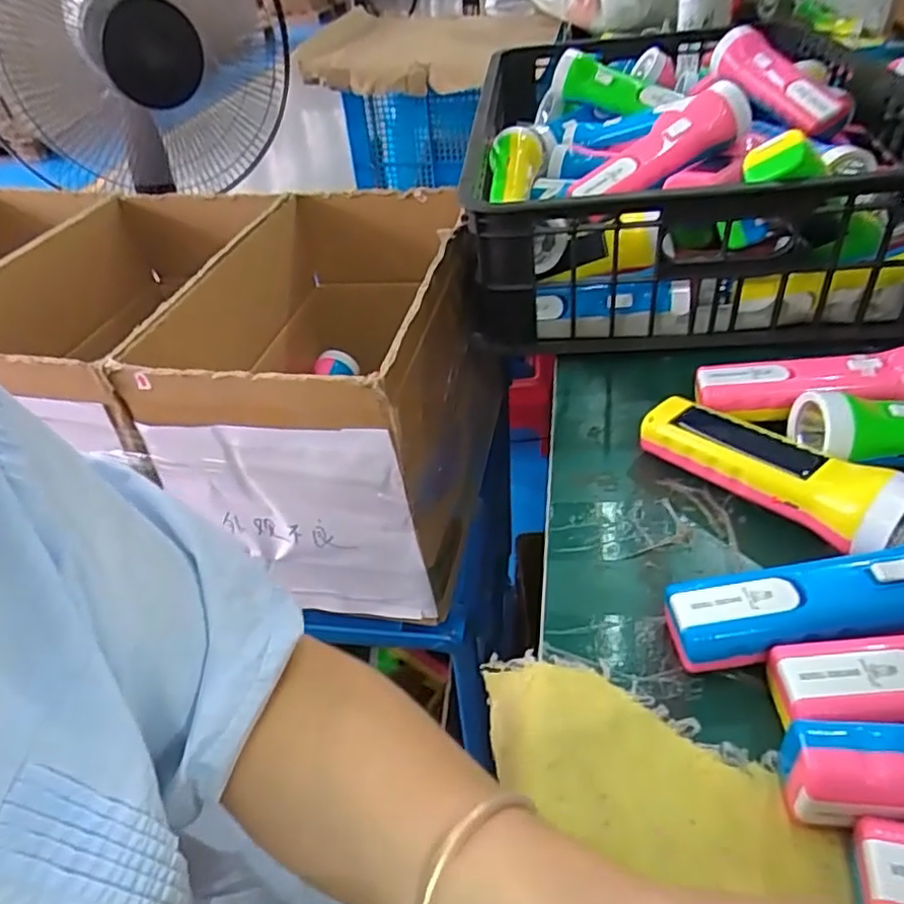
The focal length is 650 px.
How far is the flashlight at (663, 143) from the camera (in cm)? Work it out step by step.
Opposite edges: (567, 196), (748, 99)
Physical size ≈ 18.2 cm
Size in the image = √((748 − 567)² + (196 − 99)²) = 205 px
Distance from the camera = focal length × physical size / size in the image = 650 × 18.2 / 205 = 57.7 cm
